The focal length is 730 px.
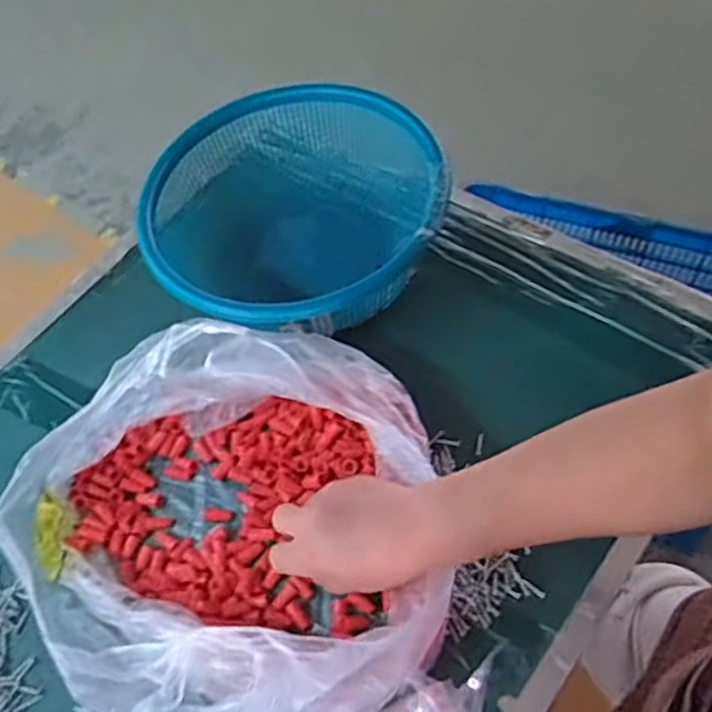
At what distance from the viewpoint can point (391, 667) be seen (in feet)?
1.615

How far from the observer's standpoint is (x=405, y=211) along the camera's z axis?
2.618ft

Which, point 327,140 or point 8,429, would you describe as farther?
point 327,140

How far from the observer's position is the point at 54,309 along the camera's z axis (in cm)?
75.0

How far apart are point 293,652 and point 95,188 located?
6.035 ft

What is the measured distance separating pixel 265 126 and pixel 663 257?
879 millimetres

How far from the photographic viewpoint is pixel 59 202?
2.055 meters

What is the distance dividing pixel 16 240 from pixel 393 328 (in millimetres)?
1582

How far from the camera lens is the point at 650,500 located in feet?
1.429

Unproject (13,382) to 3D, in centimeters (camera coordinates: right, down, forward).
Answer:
(-34.7, 2.7, 71.9)

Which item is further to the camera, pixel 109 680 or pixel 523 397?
pixel 523 397

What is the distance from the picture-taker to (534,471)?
464 millimetres

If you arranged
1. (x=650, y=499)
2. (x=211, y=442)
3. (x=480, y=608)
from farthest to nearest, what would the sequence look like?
(x=211, y=442), (x=480, y=608), (x=650, y=499)

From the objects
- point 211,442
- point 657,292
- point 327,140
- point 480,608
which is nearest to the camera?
point 480,608

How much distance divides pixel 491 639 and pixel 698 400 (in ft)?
0.808

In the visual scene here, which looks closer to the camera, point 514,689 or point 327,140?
point 514,689

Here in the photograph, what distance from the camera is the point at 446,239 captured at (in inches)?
30.15

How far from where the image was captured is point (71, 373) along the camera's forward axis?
28.38 inches

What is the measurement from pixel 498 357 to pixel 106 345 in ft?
1.297

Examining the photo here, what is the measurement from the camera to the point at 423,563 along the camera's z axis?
493 millimetres

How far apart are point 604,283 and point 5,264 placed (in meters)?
1.697

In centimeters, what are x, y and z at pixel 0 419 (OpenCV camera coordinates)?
(-35.2, 6.3, 70.0)

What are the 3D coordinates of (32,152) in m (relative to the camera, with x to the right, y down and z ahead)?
(-0.953, -0.601, 2.110)
